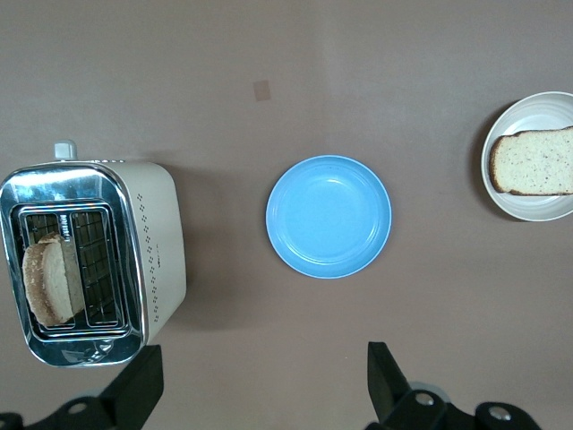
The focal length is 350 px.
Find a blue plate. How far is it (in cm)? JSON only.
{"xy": [329, 210], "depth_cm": 56.5}
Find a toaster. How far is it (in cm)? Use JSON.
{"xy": [114, 208], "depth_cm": 39.2}
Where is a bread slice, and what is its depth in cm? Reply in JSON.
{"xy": [530, 161], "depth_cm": 54.0}
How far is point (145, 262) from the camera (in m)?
0.424
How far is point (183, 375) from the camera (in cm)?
62.6
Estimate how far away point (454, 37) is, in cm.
53.0
